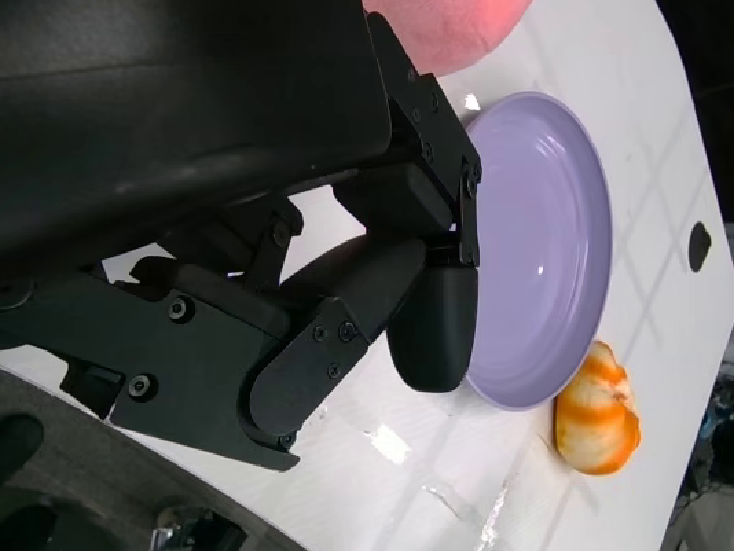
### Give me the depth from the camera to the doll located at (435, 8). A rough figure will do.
Approximately 19 cm.

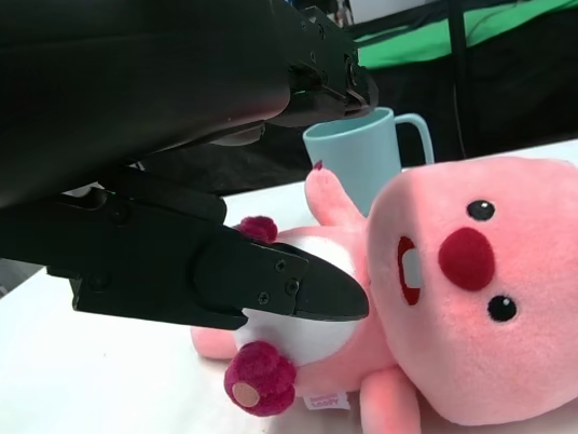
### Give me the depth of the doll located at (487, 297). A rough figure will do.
Approximately 14 cm.

